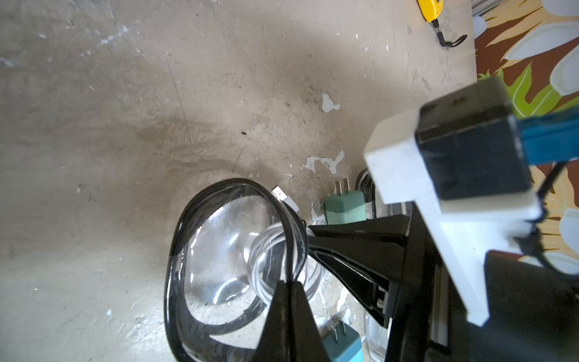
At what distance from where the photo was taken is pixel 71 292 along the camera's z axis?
4.84 inches

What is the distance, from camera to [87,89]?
0.130m

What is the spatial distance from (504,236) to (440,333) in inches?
1.92

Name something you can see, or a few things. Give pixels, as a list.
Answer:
- clear oval case (219, 247)

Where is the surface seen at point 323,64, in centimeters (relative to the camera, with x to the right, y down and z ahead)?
(4.2, -12.7, 24.0)

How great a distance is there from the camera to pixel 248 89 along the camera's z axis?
0.619 feet

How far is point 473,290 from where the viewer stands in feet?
0.282

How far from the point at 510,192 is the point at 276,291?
3.53 inches

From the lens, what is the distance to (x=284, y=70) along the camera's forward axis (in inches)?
8.30

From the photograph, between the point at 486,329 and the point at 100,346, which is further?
the point at 100,346

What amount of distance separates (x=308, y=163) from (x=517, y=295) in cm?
16.8

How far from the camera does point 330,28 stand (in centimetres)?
24.9

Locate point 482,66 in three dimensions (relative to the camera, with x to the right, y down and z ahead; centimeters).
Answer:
(55.6, -30.2, 57.8)

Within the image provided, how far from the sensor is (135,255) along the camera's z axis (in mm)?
140

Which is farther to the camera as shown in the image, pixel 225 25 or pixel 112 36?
pixel 225 25

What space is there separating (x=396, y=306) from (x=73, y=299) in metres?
0.193

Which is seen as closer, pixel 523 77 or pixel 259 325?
pixel 259 325

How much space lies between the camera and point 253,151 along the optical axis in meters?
0.189
